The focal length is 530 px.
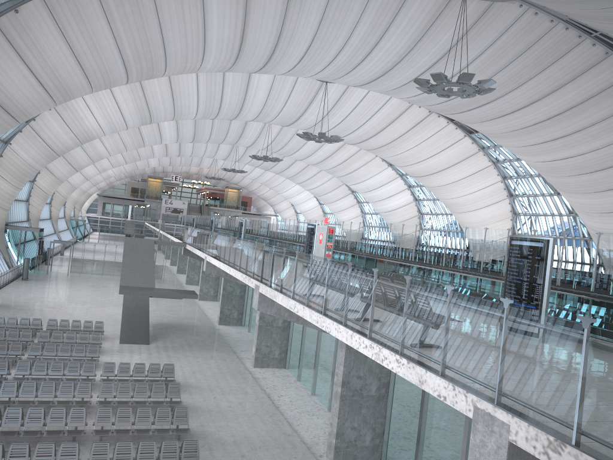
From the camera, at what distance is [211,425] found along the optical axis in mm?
16962

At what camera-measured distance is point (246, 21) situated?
89.4 feet

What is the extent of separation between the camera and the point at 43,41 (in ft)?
79.3

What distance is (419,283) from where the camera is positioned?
22.2ft

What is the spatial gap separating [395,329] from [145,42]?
79.1ft

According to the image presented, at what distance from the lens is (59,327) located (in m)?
25.9

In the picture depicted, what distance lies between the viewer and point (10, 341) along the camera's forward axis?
23.3 m

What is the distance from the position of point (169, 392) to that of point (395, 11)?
21.8 m

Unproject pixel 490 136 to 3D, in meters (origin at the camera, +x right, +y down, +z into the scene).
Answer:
(14.54, -7.40, 41.94)

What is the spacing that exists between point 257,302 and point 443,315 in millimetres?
8867

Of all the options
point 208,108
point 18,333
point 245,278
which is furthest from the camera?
point 208,108

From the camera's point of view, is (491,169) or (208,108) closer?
(208,108)

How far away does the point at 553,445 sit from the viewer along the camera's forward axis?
453cm

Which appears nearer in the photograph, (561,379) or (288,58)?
(561,379)

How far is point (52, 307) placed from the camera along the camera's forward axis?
33381 mm

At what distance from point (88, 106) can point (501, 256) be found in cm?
3667

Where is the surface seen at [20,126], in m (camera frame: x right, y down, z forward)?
(-21.53, -7.81, 39.90)

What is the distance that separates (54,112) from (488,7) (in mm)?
31558

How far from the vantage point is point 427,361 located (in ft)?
21.1

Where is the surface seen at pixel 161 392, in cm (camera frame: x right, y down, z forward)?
(-496, 558, 1822)

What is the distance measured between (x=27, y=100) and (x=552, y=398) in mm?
28670

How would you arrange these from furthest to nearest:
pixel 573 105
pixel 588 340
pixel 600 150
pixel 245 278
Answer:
pixel 600 150 > pixel 573 105 > pixel 245 278 > pixel 588 340

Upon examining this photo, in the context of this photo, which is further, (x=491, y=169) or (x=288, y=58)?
(x=491, y=169)
